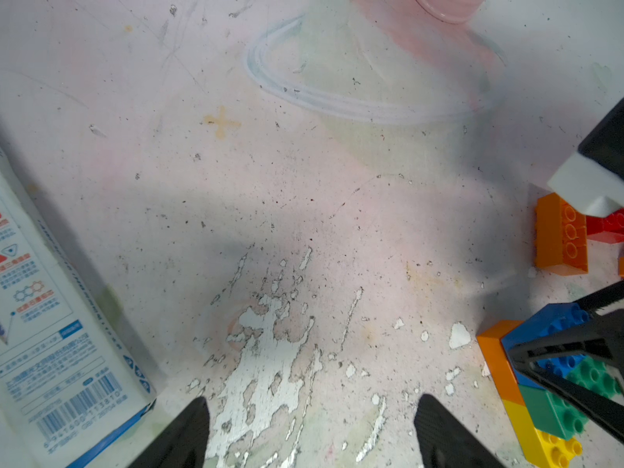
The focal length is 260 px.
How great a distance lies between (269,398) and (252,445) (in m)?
0.025

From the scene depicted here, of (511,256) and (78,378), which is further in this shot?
(511,256)

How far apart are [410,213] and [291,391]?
0.151 meters

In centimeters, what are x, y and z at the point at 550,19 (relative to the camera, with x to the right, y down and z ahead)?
(28.1, -23.6, 32.3)

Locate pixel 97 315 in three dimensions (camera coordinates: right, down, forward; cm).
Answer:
(-11.2, 4.0, 13.6)

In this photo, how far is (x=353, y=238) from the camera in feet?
0.638

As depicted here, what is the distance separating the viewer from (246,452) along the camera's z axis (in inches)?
5.74

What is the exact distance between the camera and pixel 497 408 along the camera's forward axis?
195mm

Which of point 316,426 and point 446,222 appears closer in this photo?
point 316,426

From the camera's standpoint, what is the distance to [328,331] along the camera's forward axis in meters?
0.175

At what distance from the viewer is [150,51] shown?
0.187 m

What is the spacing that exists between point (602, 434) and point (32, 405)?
402 millimetres

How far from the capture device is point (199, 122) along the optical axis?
18.5cm

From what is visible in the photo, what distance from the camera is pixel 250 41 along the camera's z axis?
210 millimetres

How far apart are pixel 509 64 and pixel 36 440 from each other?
0.454 meters

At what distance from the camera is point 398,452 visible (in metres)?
0.168

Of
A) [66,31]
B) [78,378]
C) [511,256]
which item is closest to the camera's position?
[78,378]
